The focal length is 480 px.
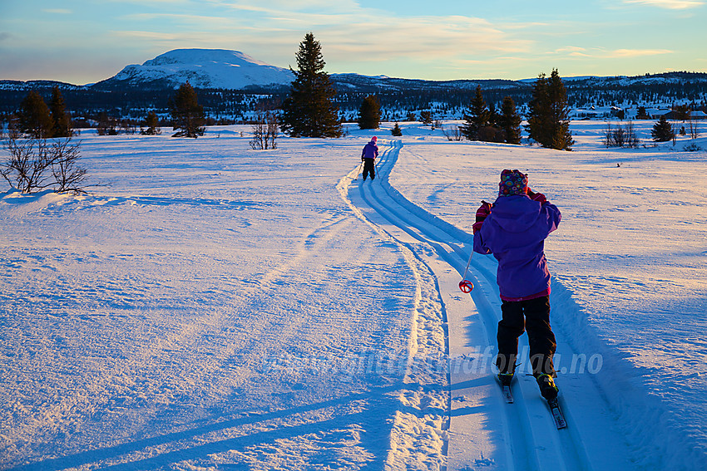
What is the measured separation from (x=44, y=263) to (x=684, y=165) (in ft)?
76.8

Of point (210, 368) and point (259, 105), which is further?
point (259, 105)

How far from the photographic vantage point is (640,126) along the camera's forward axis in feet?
184

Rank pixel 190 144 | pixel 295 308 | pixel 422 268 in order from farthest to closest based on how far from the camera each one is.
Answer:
pixel 190 144, pixel 422 268, pixel 295 308

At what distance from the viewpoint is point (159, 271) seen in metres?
6.14

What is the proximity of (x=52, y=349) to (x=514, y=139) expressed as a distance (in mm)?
47081

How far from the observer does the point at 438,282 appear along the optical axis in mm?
5820

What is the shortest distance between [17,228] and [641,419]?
30.9 feet

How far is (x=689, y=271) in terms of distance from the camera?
18.8 feet

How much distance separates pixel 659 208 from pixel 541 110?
36594 mm

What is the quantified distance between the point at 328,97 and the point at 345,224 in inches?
1485

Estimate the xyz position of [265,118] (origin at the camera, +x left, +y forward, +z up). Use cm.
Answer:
(630, 3456, 842)

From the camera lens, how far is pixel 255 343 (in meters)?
4.17

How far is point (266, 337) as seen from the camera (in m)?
4.29

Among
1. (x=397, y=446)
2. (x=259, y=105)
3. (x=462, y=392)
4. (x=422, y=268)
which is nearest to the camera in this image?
(x=397, y=446)

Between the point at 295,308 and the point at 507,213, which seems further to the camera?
the point at 295,308

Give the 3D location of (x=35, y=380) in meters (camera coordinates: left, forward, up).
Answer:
(2.31, 3.50, -1.05)

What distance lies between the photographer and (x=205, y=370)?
145 inches

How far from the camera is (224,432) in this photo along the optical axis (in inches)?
116

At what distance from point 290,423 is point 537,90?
153 feet

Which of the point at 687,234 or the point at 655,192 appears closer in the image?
the point at 687,234

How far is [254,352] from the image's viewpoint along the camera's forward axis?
13.1ft

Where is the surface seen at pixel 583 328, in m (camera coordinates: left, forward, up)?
(-2.05, 4.30, -0.83)
